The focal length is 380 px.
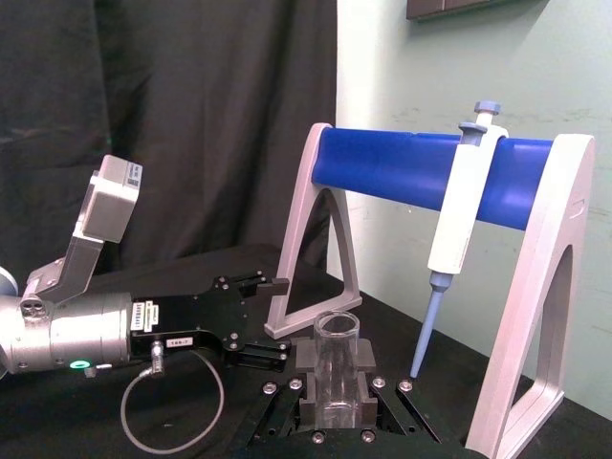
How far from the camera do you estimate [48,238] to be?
665 millimetres

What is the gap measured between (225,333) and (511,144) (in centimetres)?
27.9

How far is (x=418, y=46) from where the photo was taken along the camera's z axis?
783mm

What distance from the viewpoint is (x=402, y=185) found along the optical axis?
14.64 inches

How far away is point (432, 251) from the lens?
1.006 feet

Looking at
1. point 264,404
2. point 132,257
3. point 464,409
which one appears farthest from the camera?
point 132,257

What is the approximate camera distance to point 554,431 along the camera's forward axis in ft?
1.19

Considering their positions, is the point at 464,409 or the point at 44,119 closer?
the point at 464,409

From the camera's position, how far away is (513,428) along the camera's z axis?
35.9 centimetres

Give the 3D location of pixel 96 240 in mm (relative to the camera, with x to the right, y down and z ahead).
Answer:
(-133, 6, 238)

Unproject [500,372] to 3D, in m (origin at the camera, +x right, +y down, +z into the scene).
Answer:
(0.149, 0.109, 0.286)

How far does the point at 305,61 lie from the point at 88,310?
69.1 centimetres

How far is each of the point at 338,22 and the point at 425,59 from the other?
20.4cm

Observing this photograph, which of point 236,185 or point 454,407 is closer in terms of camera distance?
point 454,407

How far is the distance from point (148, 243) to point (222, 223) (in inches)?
6.18

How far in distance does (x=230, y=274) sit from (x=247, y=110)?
33.4cm

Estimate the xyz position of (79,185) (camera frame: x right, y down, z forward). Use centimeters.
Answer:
(-40.4, -8.1, 67.1)

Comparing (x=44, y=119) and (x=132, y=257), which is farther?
(x=132, y=257)

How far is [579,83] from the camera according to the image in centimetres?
57.8

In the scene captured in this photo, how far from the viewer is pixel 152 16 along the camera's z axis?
664mm

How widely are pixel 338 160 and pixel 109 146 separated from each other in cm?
47.0

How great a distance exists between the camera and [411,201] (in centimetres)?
36.4

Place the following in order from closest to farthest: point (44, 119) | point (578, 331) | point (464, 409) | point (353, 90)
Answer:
1. point (464, 409)
2. point (44, 119)
3. point (578, 331)
4. point (353, 90)
